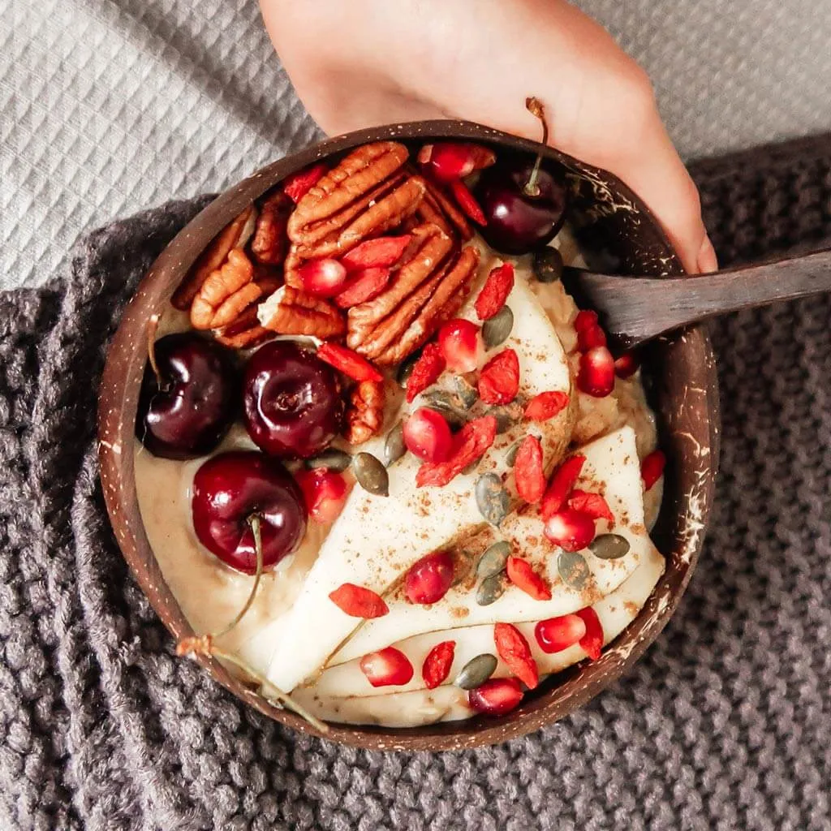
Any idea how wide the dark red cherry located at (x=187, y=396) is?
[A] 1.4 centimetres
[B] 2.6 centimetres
B
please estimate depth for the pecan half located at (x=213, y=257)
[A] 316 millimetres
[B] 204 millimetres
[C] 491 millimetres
A
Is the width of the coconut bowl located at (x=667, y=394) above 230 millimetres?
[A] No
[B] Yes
A
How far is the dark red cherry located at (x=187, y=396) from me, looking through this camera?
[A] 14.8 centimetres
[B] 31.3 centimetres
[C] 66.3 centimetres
B
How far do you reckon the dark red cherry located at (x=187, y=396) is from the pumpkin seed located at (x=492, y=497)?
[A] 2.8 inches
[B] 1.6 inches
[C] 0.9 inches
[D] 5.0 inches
A
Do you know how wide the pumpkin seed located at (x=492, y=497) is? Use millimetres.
7 millimetres
